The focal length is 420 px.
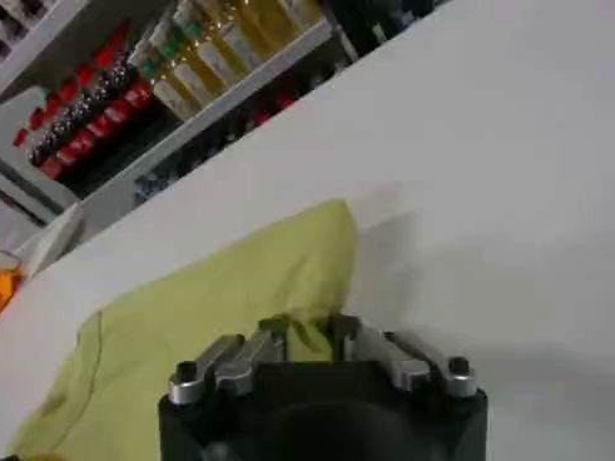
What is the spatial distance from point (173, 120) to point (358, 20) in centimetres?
53.1

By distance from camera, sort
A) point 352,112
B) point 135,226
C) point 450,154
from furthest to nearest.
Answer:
point 135,226
point 352,112
point 450,154

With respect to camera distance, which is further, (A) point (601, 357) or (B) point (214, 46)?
(B) point (214, 46)

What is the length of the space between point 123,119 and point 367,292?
1.00 metres

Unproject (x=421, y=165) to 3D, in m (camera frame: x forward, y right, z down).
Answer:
(0.280, 0.076, -0.043)

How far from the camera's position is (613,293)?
0.16 metres

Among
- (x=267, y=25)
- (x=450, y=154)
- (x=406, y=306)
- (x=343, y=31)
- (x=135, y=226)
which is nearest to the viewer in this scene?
(x=406, y=306)

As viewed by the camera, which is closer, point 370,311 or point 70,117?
point 370,311

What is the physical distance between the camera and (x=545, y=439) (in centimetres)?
14.3

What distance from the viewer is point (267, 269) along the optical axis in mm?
284

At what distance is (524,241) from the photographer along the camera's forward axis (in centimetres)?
19.9

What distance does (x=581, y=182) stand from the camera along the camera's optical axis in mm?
200

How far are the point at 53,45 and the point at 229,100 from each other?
25.56 inches

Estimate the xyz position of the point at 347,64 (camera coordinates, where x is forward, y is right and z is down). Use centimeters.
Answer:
(105.8, 10.1, -41.9)

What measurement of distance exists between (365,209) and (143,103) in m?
0.91

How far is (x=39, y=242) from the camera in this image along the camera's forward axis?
0.89 meters

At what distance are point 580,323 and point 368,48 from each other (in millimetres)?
780

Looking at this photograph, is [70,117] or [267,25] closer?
[267,25]

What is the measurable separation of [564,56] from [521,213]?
12.8cm

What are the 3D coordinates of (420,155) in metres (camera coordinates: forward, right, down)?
(0.288, 0.077, -0.051)

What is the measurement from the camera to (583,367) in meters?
0.15

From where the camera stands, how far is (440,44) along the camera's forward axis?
37.1cm

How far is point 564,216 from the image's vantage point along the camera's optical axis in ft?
0.64
